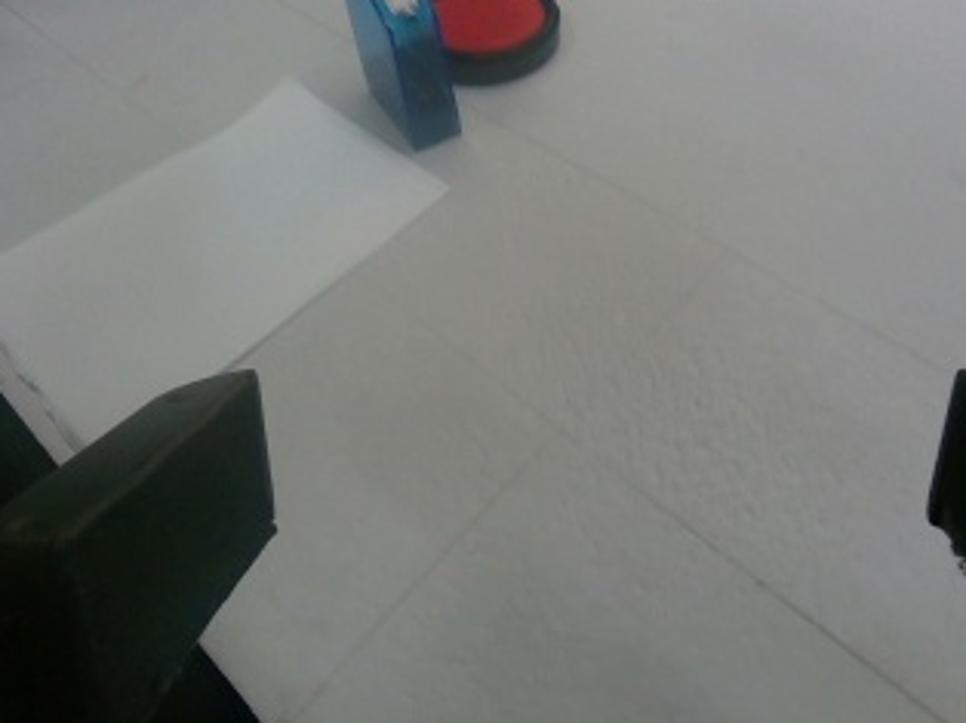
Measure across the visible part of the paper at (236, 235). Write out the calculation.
Real size ≈ 15.1 cm
Opposite edges: (20, 367), (383, 147)
Apparent size = √((383 - 20)² + (367 - 147)²) = 424 px
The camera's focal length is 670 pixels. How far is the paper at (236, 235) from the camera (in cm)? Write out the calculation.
Depth = focal length · real size / apparent size = 670 · 15.1 / 424 = 23.9 cm
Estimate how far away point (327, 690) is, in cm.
16.8
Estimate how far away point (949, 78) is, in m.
0.28
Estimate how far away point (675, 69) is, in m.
0.29
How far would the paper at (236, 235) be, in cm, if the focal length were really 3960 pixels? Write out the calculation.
Depth = focal length · real size / apparent size = 3960 · 15.1 / 424 = 141.0 cm
